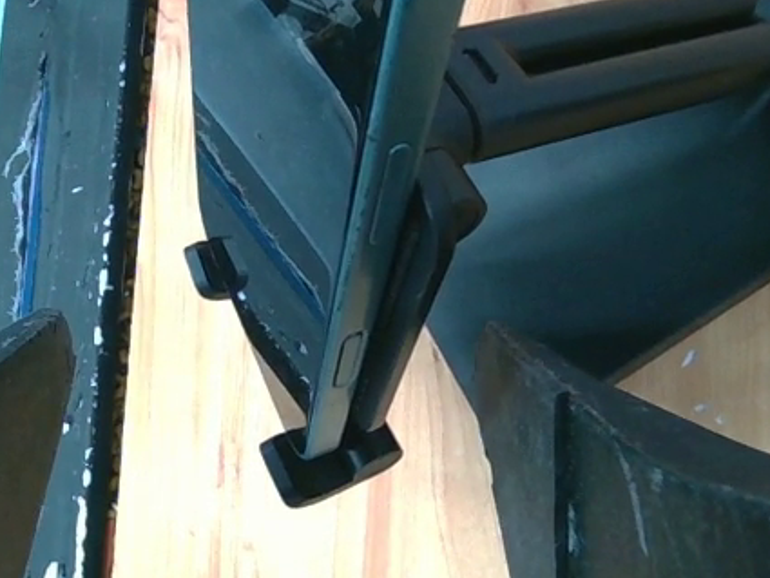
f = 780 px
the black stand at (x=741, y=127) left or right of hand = right
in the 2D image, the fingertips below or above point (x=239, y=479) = above
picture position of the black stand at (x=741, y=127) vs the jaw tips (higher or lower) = higher
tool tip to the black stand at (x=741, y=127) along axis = 0.043 m
